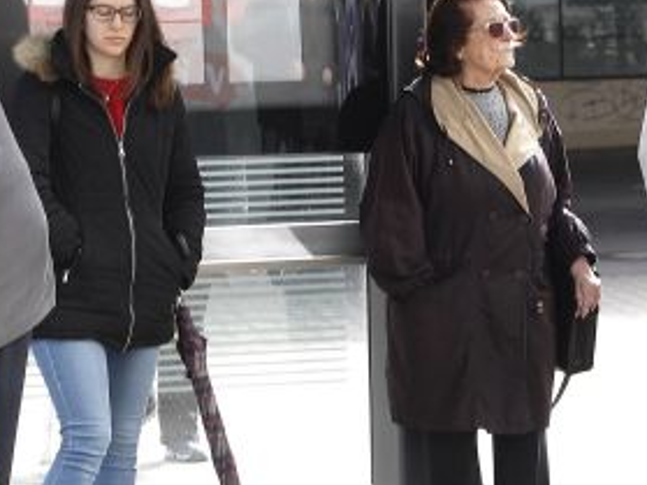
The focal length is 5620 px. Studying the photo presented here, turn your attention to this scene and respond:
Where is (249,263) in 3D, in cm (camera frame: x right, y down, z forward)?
(-20, 6, 1488)

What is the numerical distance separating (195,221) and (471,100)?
1015 mm

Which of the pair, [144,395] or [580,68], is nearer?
[144,395]

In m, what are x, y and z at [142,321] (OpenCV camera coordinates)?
(-0.44, 0.19, 13.73)

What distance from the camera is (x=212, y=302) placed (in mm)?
15153

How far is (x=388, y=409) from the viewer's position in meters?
14.9

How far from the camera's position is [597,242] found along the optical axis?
36.4 metres

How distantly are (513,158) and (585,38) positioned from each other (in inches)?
1294

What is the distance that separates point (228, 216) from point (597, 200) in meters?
27.5

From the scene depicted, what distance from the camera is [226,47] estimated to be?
49.1ft

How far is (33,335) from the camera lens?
1363cm

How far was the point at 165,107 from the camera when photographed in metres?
13.9

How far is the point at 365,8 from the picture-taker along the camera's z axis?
14.9m

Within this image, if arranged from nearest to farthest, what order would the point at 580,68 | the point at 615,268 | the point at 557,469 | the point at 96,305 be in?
the point at 96,305
the point at 557,469
the point at 615,268
the point at 580,68

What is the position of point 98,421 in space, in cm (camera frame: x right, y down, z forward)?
(-54, 43, 1358)

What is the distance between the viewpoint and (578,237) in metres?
14.8

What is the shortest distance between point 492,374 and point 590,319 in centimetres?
44

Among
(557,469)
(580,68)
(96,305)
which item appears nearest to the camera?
(96,305)

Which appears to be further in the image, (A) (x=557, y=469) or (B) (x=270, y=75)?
(A) (x=557, y=469)

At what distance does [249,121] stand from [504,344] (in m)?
1.01

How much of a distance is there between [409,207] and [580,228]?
64cm

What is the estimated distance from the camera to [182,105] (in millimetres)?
14063

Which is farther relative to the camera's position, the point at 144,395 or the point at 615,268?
the point at 615,268
